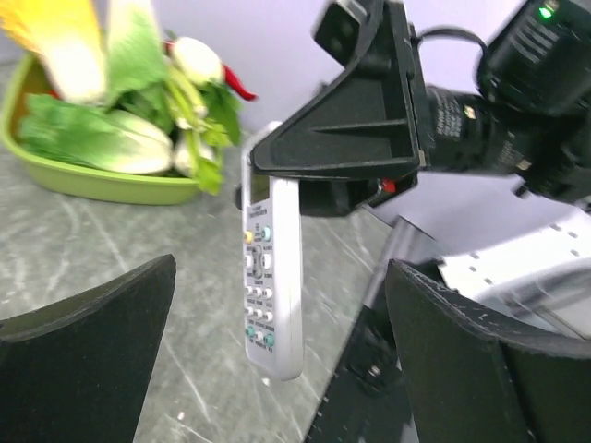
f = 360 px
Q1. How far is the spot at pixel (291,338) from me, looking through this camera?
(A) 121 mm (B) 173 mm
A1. (B) 173 mm

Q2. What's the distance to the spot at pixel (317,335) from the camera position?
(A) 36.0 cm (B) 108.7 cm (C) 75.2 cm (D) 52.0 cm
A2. (D) 52.0 cm

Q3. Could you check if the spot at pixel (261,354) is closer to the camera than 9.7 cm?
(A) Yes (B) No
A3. (B) No

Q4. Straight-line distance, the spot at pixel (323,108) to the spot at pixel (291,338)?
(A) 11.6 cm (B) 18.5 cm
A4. (A) 11.6 cm

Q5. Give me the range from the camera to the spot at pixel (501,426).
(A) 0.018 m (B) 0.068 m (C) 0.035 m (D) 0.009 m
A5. (B) 0.068 m

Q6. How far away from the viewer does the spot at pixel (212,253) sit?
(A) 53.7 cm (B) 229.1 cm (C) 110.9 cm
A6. (A) 53.7 cm

